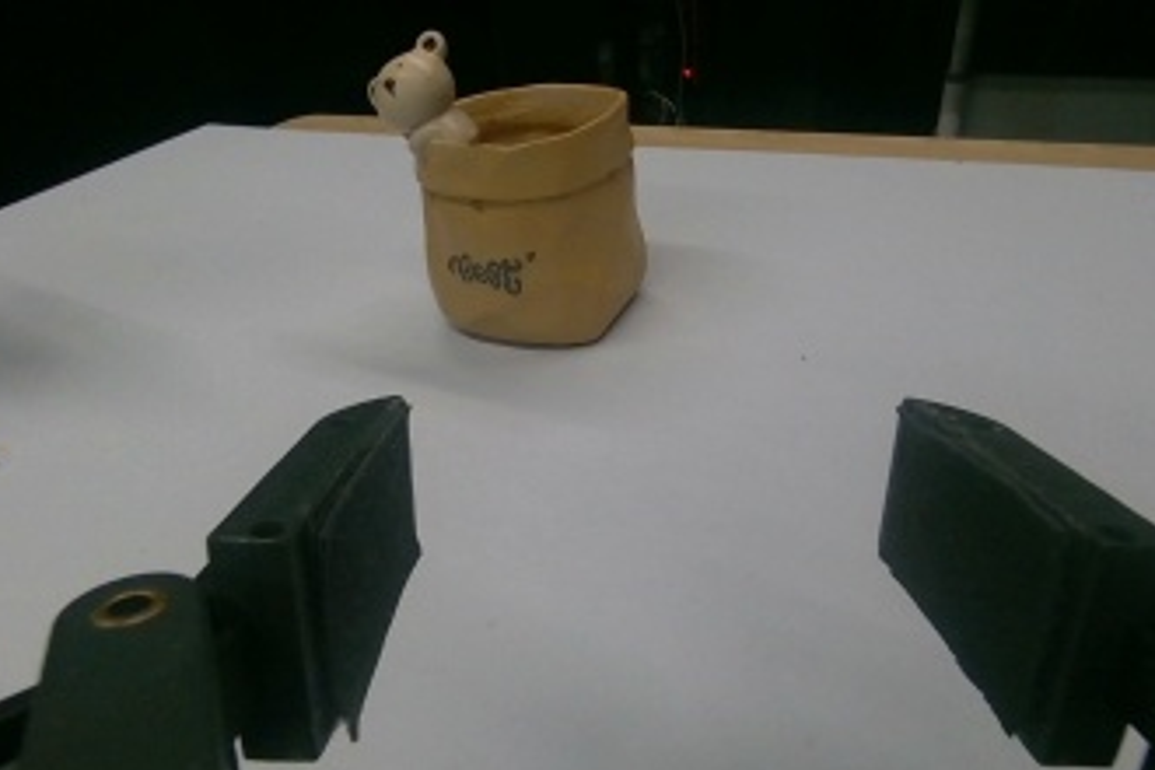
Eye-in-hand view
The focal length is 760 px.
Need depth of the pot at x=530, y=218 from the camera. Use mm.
251 mm
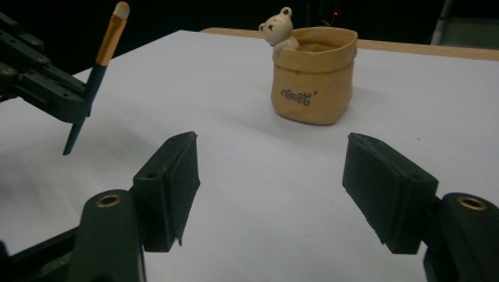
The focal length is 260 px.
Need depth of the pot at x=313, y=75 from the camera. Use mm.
225 mm
